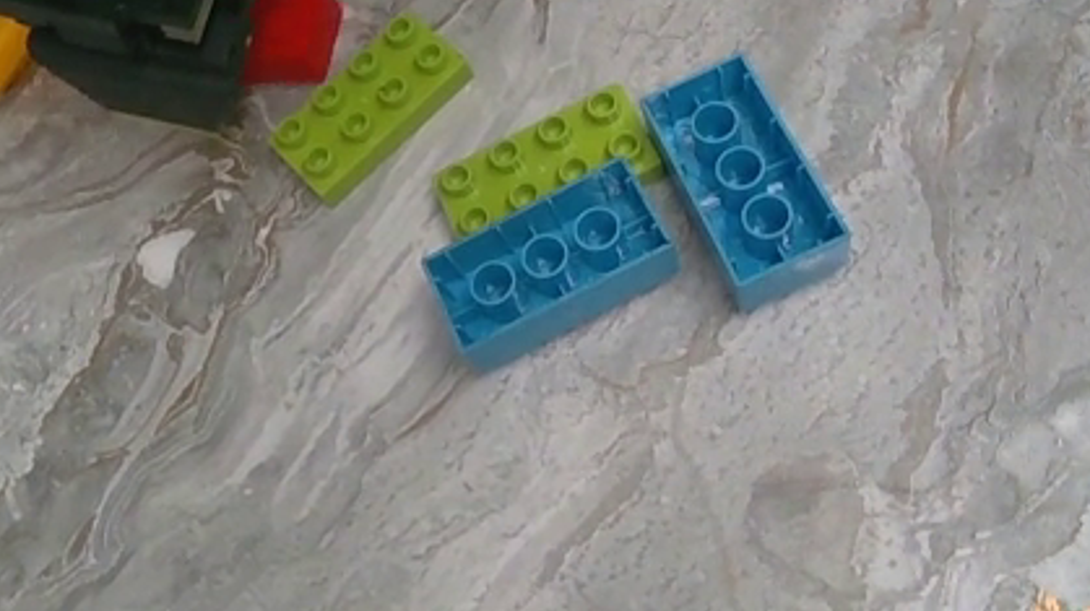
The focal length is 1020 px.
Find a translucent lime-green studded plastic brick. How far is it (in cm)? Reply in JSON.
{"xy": [394, 87], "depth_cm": 32.5}
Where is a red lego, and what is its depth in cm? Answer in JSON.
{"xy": [295, 16], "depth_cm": 33.8}
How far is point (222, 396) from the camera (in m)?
0.32
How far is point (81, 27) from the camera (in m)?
0.26
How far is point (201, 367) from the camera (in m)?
0.32
